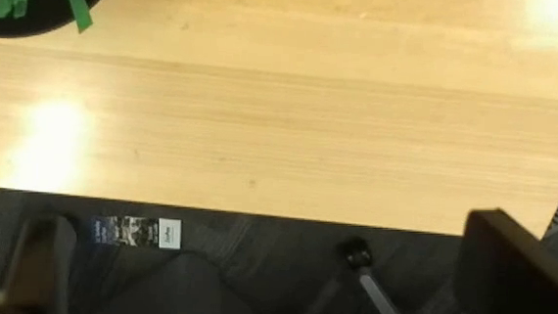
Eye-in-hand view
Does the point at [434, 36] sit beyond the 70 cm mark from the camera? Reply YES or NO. NO.
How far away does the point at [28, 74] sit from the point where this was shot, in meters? 0.516 m.
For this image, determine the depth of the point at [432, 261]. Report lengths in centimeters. 158.6 cm.
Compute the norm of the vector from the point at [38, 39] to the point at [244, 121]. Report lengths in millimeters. 159 mm.
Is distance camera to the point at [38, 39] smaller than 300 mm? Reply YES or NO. NO.
